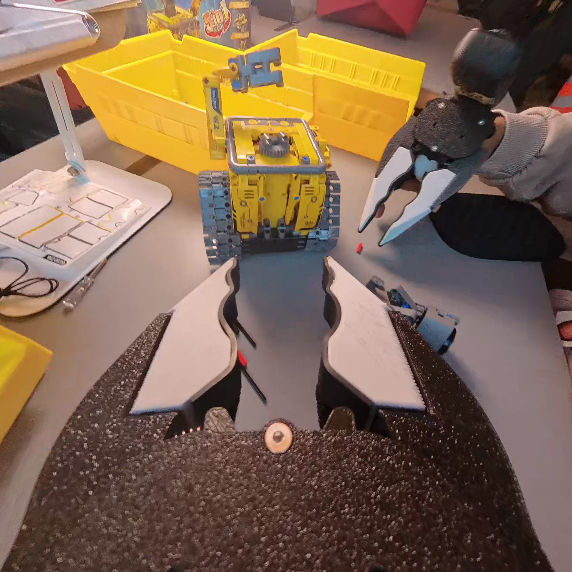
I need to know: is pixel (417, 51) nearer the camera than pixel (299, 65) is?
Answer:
nope
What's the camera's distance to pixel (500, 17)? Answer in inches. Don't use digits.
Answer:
forty-eight inches
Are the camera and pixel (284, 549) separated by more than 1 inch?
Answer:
yep
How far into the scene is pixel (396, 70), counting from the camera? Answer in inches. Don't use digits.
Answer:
nineteen inches
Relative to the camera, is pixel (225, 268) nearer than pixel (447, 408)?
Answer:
nope
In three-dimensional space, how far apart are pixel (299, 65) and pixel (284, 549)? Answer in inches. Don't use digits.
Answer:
twenty-nine inches
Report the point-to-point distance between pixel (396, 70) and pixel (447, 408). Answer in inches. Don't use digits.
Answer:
twenty-six inches
